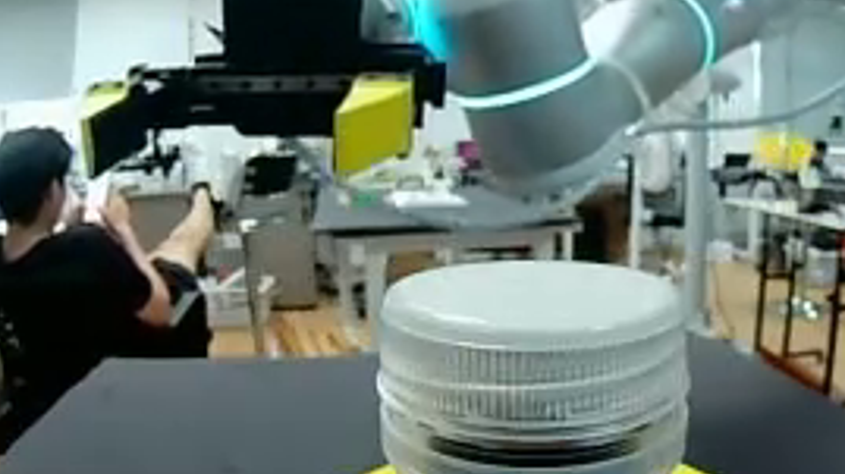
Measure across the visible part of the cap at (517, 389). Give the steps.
Actual size: about 4.3 cm
Edge pixels: (378, 389), (689, 389)
Size in pixels = 689 - 378 = 311 px
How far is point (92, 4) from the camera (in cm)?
370.7
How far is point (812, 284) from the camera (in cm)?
349.8
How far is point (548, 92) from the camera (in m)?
0.465
